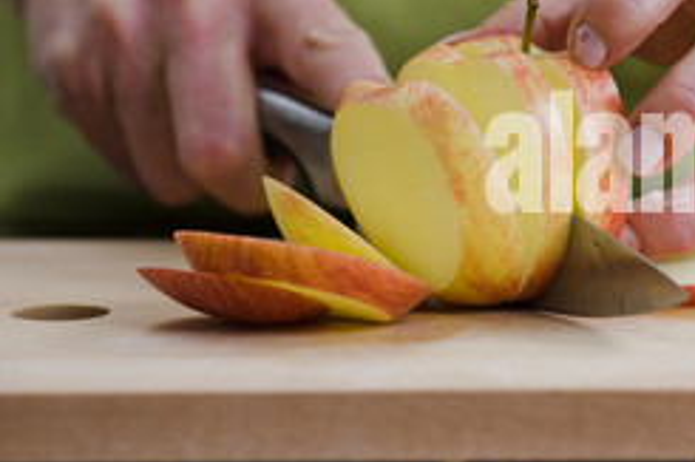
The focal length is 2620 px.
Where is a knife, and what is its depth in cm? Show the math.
Location: (582, 262)
Edges: (259, 114), (673, 307)
Apparent size = sqrt((673 - 259)^2 + (307 - 114)^2) = 457 px
Actual size ≈ 12.2 cm
Distance from the camera = focal length * actual size / apparent size = 2620 * 12.2 / 457 = 69.9 cm
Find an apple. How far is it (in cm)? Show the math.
Location: (480, 165)
Edges: (341, 188), (614, 143)
Apparent size = sqrt((614 - 341)^2 + (188 - 143)^2) = 277 px
Actual size ≈ 7.3 cm
Distance from the camera = focal length * actual size / apparent size = 2620 * 7.3 / 277 = 69.0 cm
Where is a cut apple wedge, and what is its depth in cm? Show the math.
Location: (307, 273)
Edges: (174, 236), (421, 301)
Apparent size = sqrt((421 - 174)^2 + (301 - 236)^2) = 255 px
Actual size ≈ 6.6 cm
Distance from the camera = focal length * actual size / apparent size = 2620 * 6.6 / 255 = 67.8 cm
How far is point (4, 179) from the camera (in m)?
0.94
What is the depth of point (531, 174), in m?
0.69
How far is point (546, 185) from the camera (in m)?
0.69
